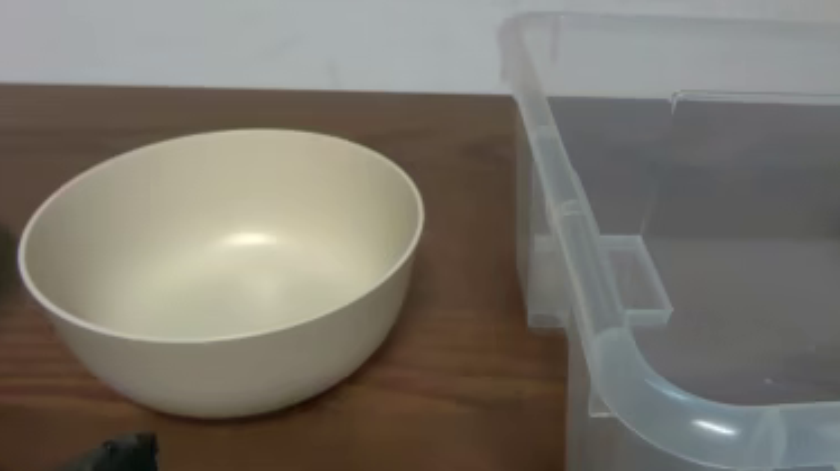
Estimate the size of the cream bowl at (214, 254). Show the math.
Physical size ≈ 14.2 cm
Opposite edges: (23, 273), (409, 273)
Apparent size = 409 − 23 = 386 px
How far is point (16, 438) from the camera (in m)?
0.283
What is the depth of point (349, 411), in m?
0.306
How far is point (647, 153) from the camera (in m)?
0.393
